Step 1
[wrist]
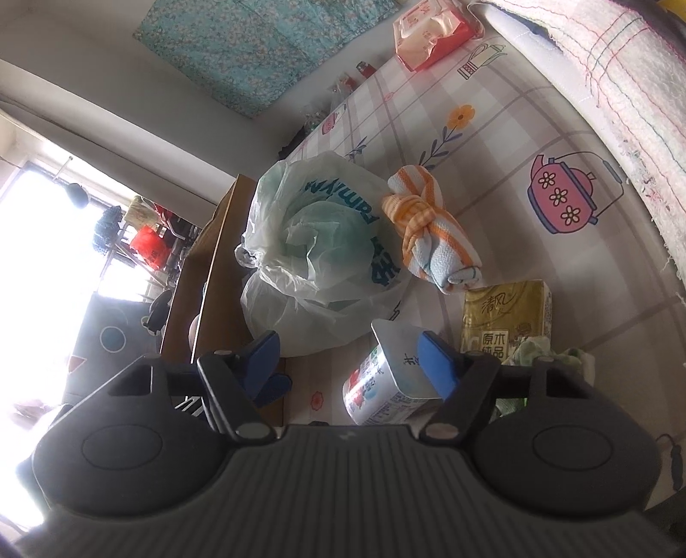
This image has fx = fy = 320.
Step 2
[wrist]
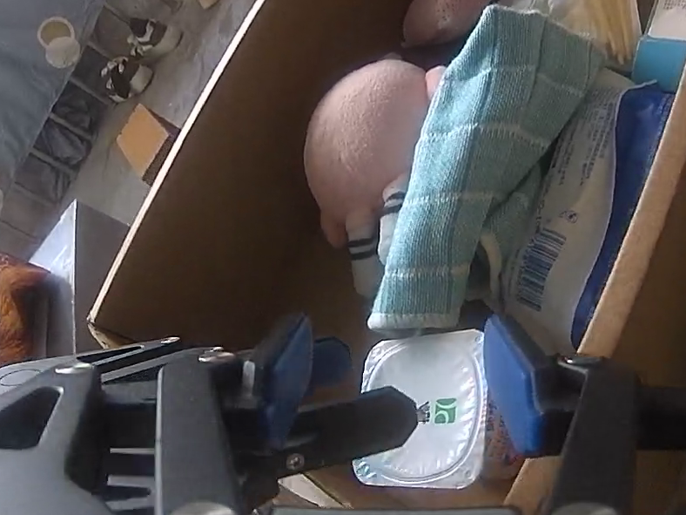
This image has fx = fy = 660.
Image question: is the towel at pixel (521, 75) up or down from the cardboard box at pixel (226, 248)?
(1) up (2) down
1
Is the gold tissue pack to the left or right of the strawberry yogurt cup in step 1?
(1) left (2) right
2
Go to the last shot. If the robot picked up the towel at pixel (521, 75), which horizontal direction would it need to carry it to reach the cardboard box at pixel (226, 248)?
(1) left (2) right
1
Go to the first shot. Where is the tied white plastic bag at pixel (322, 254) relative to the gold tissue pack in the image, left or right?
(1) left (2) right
1
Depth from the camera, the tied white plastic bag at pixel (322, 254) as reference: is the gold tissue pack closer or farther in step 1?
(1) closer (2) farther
1
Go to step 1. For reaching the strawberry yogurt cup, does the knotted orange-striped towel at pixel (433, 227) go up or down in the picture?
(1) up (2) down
2
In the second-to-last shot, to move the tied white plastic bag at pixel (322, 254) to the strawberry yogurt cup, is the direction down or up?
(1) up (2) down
2
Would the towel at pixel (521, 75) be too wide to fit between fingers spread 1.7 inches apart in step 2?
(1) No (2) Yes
2
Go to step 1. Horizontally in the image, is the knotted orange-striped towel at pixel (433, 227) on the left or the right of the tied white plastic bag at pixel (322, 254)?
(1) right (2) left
1
